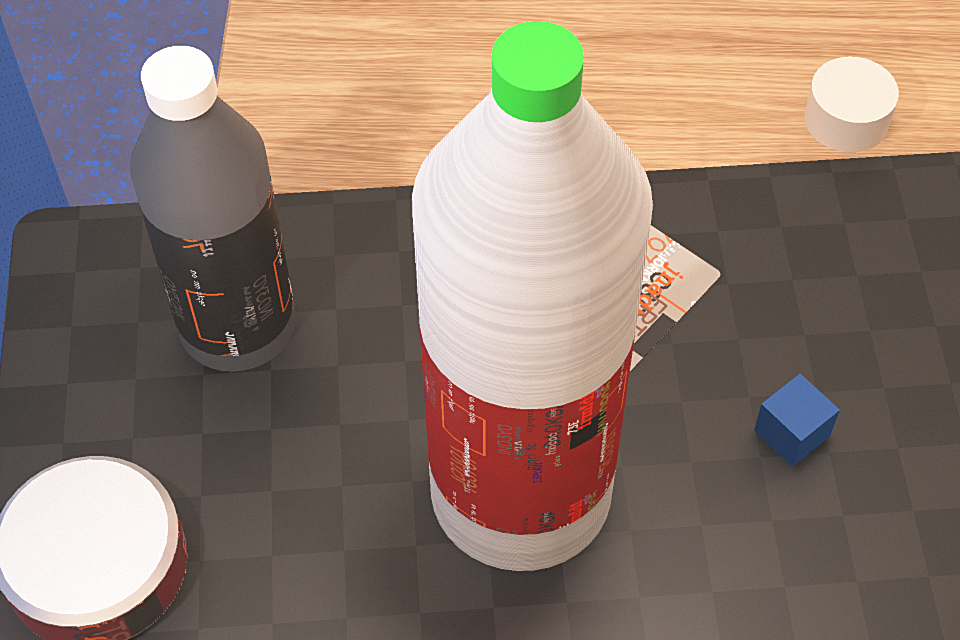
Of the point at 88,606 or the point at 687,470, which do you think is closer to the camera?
the point at 88,606

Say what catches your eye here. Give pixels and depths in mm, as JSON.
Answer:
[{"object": "can", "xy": [91, 550], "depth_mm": 739}, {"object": "cylinder", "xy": [851, 104], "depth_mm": 890}]

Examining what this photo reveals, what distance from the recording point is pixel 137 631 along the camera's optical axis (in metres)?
0.748

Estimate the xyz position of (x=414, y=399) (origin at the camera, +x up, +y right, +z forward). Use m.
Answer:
(-0.040, -0.033, 0.821)

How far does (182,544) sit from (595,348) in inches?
9.78

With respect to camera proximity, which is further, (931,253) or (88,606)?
(931,253)

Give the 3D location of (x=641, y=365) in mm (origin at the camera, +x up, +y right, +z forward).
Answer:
(-23, 82, 831)

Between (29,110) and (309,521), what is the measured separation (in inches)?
26.58

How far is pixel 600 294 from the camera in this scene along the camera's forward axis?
58.4 centimetres

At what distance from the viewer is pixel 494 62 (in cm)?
53.0

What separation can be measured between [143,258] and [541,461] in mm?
293

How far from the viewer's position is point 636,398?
821 mm

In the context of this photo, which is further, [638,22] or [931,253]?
[638,22]

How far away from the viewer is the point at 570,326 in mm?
593

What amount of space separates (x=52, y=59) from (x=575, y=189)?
1.679 meters

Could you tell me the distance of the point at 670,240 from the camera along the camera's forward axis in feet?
2.859

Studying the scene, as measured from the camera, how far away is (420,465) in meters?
0.801

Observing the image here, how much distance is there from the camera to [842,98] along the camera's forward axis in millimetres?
893
